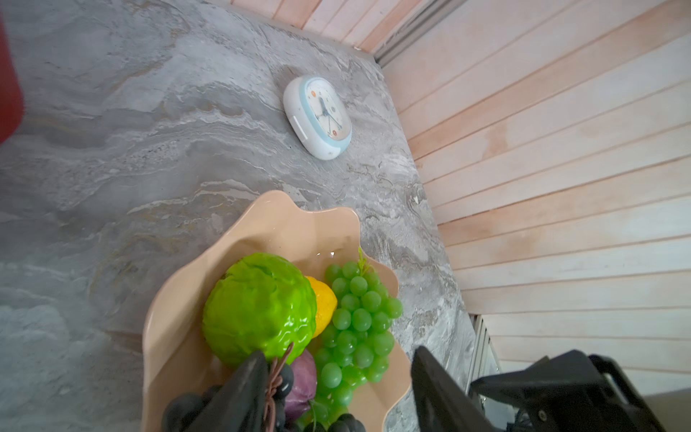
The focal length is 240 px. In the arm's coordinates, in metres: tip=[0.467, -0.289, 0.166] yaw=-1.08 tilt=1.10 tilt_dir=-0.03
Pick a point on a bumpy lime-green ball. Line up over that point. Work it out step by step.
Bumpy lime-green ball: pixel (260, 310)
Spot straight below the gripper: (236, 354)
Error right in the picture ~ 0.002 m
Error up in the picture ~ 0.024 m
Picture right, in the arm's axes = (cos(yaw), sin(yaw)) = (cos(-1.08), sin(-1.08)) = (0.471, -0.882)
Picture up, in the arm's axes = (-sin(yaw), cos(yaw)) = (0.882, 0.471)
Move = error right * picture right + error up * picture up = 0.002 * (0.471, -0.882) + 0.024 * (0.882, 0.471) = (0.022, 0.010) m
New position = tip + move = (0.467, -0.289) + (0.022, 0.010) = (0.489, -0.279) m
Length of the move = sqrt(0.022**2 + 0.010**2) = 0.024 m
Already lined up (within 0.02 m)? 0.024 >= 0.02, so no
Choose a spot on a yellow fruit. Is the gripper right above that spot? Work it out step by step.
Yellow fruit: pixel (323, 302)
Spot straight below the gripper: (236, 354)
Error right in the picture ~ 0.076 m
Error up in the picture ~ 0.036 m
Picture right, in the arm's axes = (cos(yaw), sin(yaw)) = (cos(-1.08), sin(-1.08)) = (0.471, -0.882)
Picture up, in the arm's axes = (-sin(yaw), cos(yaw)) = (0.882, 0.471)
Move = error right * picture right + error up * picture up = 0.076 * (0.471, -0.882) + 0.036 * (0.882, 0.471) = (0.068, -0.050) m
New position = tip + move = (0.467, -0.289) + (0.068, -0.050) = (0.535, -0.339) m
Length of the move = sqrt(0.068**2 + (-0.050)**2) = 0.084 m
Lined up (within 0.02 m)? 0.084 >= 0.02, so no
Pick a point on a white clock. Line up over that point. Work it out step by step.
White clock: pixel (317, 116)
Spot straight below the gripper: (236, 354)
Error right in the picture ~ 0.067 m
Error up in the picture ~ 0.246 m
Picture right, in the arm's axes = (cos(yaw), sin(yaw)) = (cos(-1.08), sin(-1.08)) = (0.471, -0.882)
Picture up, in the arm's axes = (-sin(yaw), cos(yaw)) = (0.882, 0.471)
Move = error right * picture right + error up * picture up = 0.067 * (0.471, -0.882) + 0.246 * (0.882, 0.471) = (0.249, 0.057) m
New position = tip + move = (0.467, -0.289) + (0.249, 0.057) = (0.716, -0.232) m
Length of the move = sqrt(0.249**2 + 0.057**2) = 0.255 m
Already lined up (within 0.02 m)? 0.255 >= 0.02, so no
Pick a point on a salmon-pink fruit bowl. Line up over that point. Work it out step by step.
Salmon-pink fruit bowl: pixel (284, 209)
Spot straight below the gripper: (236, 354)
Error right in the picture ~ 0.023 m
Error up in the picture ~ 0.103 m
Picture right, in the arm's axes = (cos(yaw), sin(yaw)) = (cos(-1.08), sin(-1.08)) = (0.471, -0.882)
Picture up, in the arm's axes = (-sin(yaw), cos(yaw)) = (0.882, 0.471)
Move = error right * picture right + error up * picture up = 0.023 * (0.471, -0.882) + 0.103 * (0.882, 0.471) = (0.102, 0.028) m
New position = tip + move = (0.467, -0.289) + (0.102, 0.028) = (0.569, -0.261) m
Length of the move = sqrt(0.102**2 + 0.028**2) = 0.106 m
Already lined up (within 0.02 m)? 0.106 >= 0.02, so no
